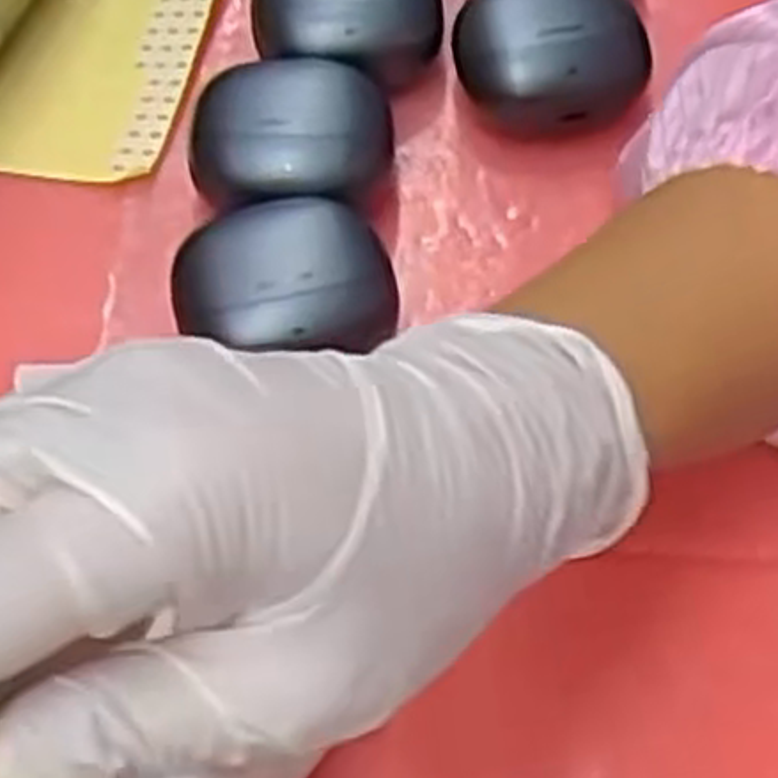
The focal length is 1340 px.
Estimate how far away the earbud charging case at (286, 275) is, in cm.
35.8
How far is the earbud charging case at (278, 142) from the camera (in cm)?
38.4
